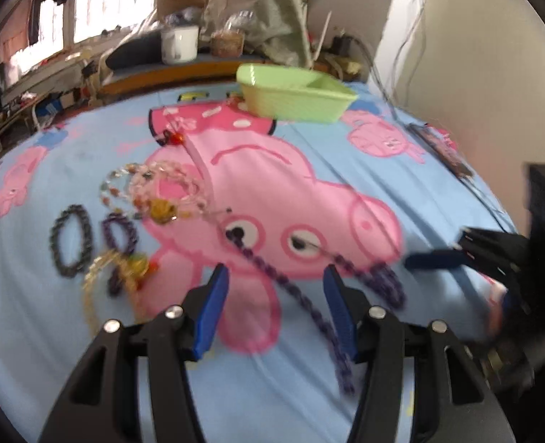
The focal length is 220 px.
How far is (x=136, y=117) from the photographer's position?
0.260 m

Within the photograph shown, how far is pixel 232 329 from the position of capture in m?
0.114

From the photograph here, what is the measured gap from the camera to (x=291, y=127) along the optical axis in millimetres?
269

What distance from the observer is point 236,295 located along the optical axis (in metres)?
0.128

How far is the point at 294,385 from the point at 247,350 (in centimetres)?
3.4

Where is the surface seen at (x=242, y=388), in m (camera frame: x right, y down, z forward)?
(-0.016, 0.090, 0.094)

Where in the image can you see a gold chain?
[107, 271]

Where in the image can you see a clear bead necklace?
(153, 185)

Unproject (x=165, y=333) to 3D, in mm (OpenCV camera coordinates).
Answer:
(-37, 39, 63)

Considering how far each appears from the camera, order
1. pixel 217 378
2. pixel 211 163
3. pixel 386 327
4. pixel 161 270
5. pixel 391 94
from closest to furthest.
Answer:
1. pixel 386 327
2. pixel 217 378
3. pixel 161 270
4. pixel 211 163
5. pixel 391 94

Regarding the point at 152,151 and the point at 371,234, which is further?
the point at 152,151

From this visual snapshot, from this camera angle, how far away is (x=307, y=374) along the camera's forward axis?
0.103 m

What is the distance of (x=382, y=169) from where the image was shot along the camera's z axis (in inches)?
9.39

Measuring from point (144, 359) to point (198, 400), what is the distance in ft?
0.126

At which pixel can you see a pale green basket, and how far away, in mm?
(297,95), 248 mm

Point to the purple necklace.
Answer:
[283, 282]

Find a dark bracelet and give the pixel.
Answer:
[71, 242]

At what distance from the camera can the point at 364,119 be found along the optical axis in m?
0.341

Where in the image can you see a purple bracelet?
(119, 232)

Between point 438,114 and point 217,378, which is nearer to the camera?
point 217,378

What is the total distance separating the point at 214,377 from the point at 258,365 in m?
0.025

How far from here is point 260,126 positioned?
261 millimetres

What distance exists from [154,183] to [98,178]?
0.073 meters
